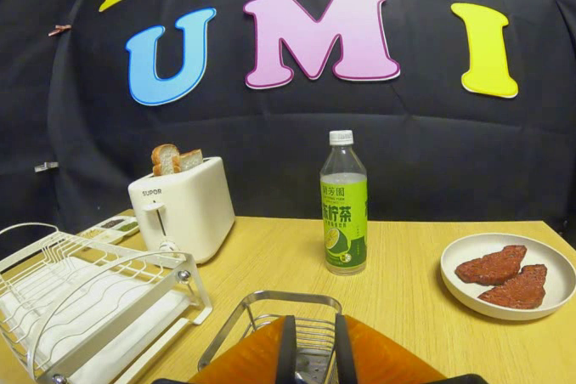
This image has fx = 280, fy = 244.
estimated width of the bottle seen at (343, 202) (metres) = 0.057
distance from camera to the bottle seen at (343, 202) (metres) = 0.331
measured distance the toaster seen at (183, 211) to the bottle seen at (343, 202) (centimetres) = 22.7
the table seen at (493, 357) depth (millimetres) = 189
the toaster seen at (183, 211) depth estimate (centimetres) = 36.8
